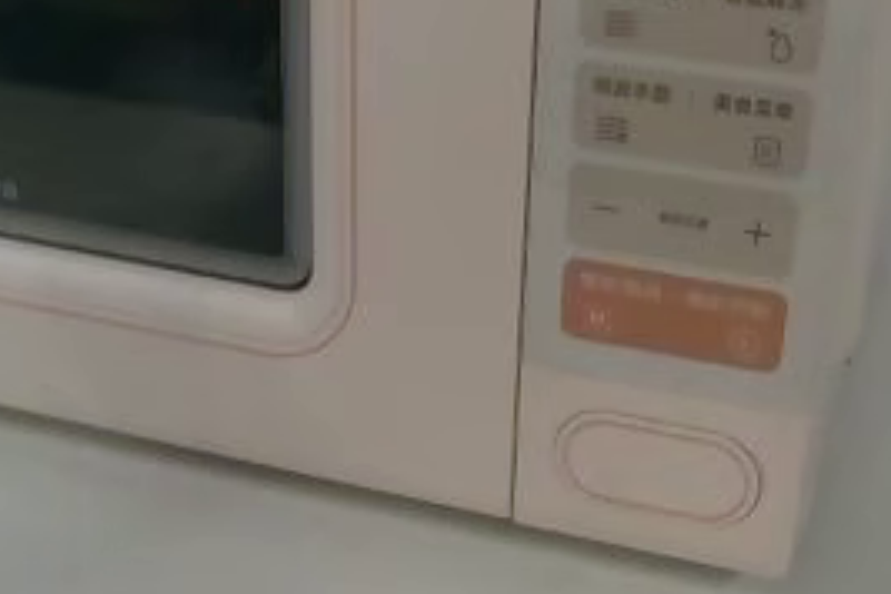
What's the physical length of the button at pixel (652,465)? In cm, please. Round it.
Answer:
6
